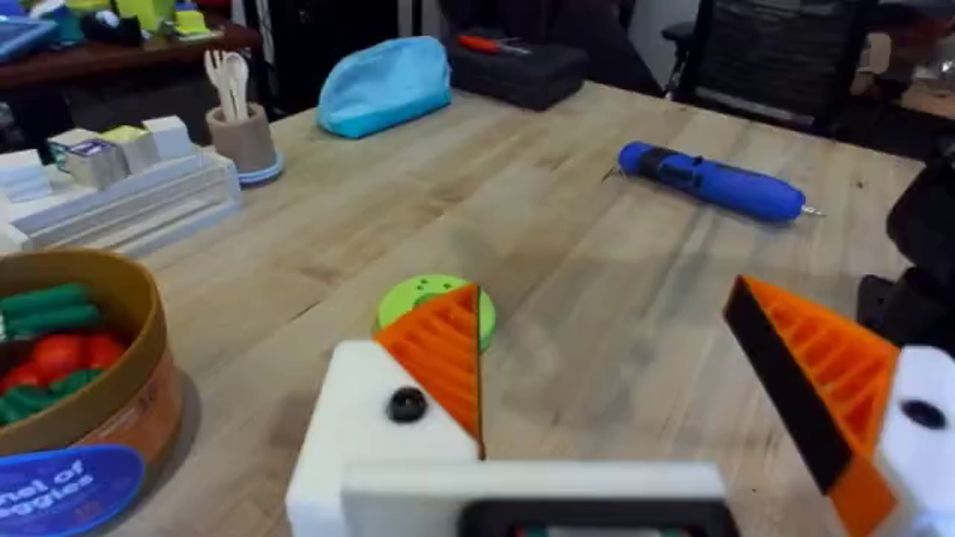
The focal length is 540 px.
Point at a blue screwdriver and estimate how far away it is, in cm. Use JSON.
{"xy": [743, 191], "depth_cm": 57.8}
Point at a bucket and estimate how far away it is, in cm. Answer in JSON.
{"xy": [84, 454], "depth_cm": 24.4}
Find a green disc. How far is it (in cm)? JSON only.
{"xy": [420, 288], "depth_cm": 43.2}
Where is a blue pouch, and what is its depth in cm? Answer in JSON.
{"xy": [390, 81], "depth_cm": 71.9}
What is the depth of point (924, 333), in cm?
37.0
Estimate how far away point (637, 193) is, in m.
0.630
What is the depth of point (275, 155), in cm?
59.7
